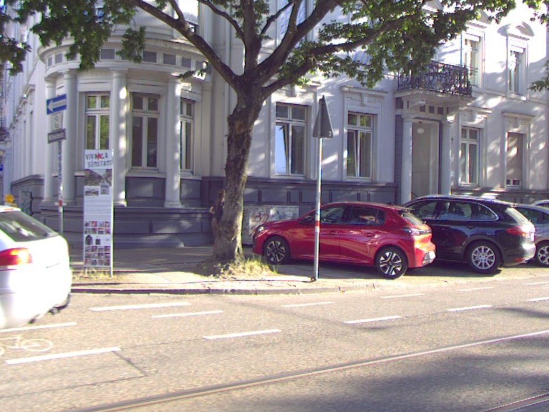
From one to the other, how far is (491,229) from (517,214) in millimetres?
709

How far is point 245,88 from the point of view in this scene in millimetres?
11402

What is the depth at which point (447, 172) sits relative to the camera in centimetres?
2157

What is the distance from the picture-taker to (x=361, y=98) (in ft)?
64.0

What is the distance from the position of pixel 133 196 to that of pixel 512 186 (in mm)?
16171

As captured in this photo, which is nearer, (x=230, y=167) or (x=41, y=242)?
(x=41, y=242)

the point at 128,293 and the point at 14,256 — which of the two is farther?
the point at 128,293

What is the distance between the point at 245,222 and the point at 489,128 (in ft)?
39.9

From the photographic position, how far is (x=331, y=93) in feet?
61.7

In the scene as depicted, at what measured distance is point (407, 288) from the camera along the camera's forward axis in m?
10.1

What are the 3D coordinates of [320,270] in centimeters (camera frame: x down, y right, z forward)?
(119, 88, 1134)

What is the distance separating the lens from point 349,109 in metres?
22.4

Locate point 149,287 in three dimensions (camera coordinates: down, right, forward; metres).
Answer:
(1.22, -1.96, 9.17)

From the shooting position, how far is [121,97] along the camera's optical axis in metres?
15.4

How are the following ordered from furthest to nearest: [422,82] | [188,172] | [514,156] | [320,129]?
[514,156] → [422,82] → [188,172] → [320,129]

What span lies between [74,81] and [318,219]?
26.0ft

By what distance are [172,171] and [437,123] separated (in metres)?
10.5

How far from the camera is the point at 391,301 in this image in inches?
343

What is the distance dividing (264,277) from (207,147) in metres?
7.90

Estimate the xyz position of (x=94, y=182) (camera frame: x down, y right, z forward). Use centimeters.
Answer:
(-40, -319, 1031)

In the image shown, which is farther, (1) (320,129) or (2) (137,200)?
(2) (137,200)

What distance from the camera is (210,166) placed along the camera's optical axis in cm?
1724

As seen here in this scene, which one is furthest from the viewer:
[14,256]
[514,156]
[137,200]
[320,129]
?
[514,156]
